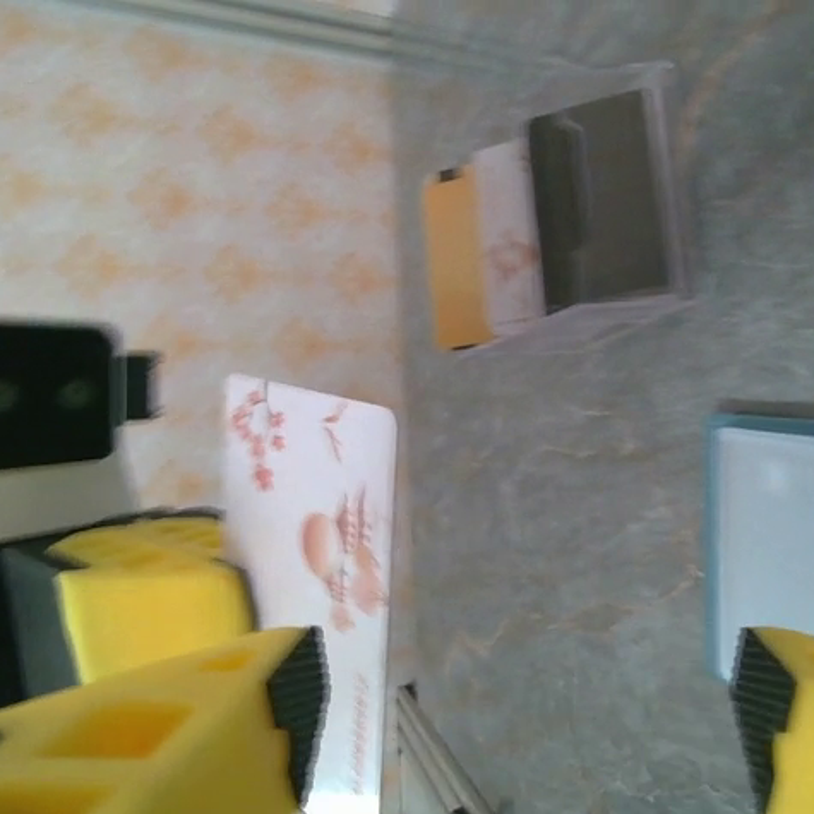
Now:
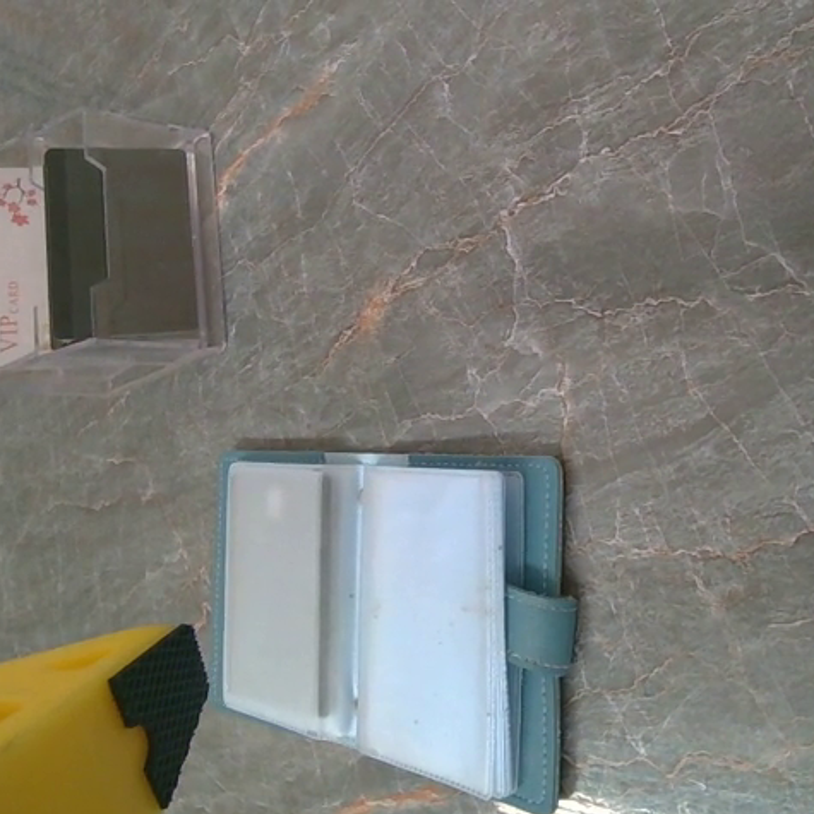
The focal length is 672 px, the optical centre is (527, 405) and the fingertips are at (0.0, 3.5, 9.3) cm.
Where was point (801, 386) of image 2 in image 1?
out of view
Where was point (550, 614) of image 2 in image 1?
out of view
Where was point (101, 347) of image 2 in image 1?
[583, 311]
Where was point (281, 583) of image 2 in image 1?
[786, 566]
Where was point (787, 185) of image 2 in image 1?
out of view
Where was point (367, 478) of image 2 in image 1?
out of view
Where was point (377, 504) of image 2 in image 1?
out of view
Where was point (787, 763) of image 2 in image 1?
out of view
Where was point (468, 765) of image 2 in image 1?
out of view
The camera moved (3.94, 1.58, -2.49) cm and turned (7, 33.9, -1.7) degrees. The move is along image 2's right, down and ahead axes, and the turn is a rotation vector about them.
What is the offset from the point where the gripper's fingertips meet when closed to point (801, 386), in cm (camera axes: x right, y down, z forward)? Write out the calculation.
In image 1: out of view, so can't triangulate
Depth by eye ~ 17.0 cm
Right of the camera = (x - centre x) * depth / focal length = (801 - 527) * 17.0 / 672 = 6.9 cm
Down from the camera = (y - centre y) * depth / focal length = (386 - 405) * 17.0 / 672 = -0.5 cm
From the fingertips = (right, down, depth) - fingertips = (6.9, -0.5, 17.0) - (0.0, 3.5, 9.3) = (6.9, -4.0, 7.7) cm
Is that point where the fingertips would close? no
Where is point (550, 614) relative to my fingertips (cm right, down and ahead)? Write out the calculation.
In image 1: out of view, so can't triangulate
Depth by eye ~ 19.0 cm
Right of the camera = (x - centre x) * depth / focal length = (550 - 527) * 19.0 / 672 = 0.7 cm
Down from the camera = (y - centre y) * depth / focal length = (614 - 405) * 19.0 / 672 = 5.9 cm
From the fingertips = (right, down, depth) - fingertips = (0.7, 5.9, 19.0) - (0.0, 3.5, 9.3) = (0.7, 2.4, 9.7) cm
Is that point where the fingertips would close? no
